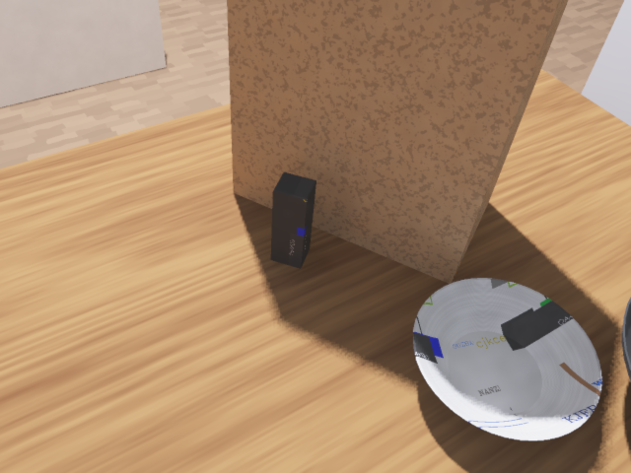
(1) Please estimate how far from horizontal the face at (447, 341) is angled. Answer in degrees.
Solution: 41
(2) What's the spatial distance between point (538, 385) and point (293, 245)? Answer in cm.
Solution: 16.9
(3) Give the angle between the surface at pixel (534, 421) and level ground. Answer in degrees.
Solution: 42
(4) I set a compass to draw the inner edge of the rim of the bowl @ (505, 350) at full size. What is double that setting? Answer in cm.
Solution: 10.2
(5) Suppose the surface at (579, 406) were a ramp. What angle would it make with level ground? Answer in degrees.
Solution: 43
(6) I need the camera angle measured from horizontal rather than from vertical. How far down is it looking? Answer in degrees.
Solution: 46
